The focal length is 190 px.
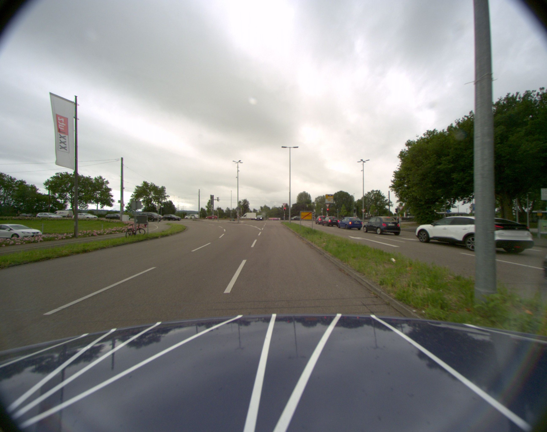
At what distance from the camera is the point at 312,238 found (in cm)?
1154

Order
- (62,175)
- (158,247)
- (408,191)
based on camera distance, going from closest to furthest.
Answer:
(158,247), (408,191), (62,175)

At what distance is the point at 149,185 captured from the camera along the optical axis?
75.3 meters

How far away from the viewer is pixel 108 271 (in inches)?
253

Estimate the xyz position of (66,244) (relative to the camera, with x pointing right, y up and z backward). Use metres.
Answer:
(-13.00, -1.66, -11.99)

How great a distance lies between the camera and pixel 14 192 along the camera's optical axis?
245ft

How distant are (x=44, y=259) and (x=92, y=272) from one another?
13.0ft

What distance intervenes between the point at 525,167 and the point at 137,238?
27195 millimetres

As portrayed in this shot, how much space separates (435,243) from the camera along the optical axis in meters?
11.3

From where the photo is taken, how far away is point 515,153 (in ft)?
41.8

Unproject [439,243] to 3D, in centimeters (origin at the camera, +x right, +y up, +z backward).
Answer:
(836, -127, -971)

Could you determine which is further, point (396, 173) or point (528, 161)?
point (396, 173)

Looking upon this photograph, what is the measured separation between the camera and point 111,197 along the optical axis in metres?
76.8

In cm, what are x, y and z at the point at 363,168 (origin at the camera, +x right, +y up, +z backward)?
(2018, 1127, -4344)

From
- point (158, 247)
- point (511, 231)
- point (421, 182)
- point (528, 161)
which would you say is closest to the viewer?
point (511, 231)

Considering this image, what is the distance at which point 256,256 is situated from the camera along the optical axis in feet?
26.5

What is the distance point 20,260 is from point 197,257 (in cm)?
682

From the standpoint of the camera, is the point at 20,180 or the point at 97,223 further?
the point at 20,180

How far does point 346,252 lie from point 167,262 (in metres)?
6.98

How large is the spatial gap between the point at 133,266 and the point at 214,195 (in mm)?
41663

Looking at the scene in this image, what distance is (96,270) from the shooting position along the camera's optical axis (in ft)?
22.1

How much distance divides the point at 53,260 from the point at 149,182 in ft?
267

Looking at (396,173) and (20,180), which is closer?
(396,173)
